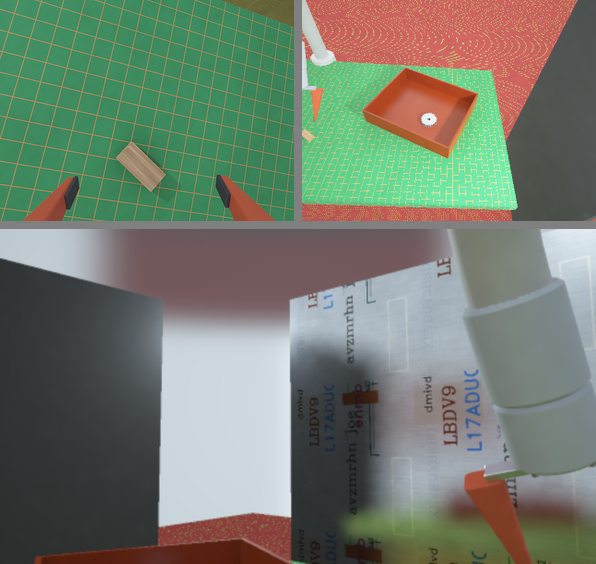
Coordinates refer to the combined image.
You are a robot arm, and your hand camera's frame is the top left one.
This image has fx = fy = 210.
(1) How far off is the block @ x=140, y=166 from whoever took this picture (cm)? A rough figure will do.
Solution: I'd estimate 19 centimetres.
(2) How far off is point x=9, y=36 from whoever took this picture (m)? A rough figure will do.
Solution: I'd estimate 0.18 metres.
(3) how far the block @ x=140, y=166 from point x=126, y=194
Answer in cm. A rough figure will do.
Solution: Estimated: 3 centimetres.
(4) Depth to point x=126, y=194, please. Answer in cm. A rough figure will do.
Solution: Its depth is about 19 centimetres.
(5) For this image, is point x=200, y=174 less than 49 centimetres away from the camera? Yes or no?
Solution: yes
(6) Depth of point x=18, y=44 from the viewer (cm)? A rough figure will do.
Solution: I'd say 18 centimetres.
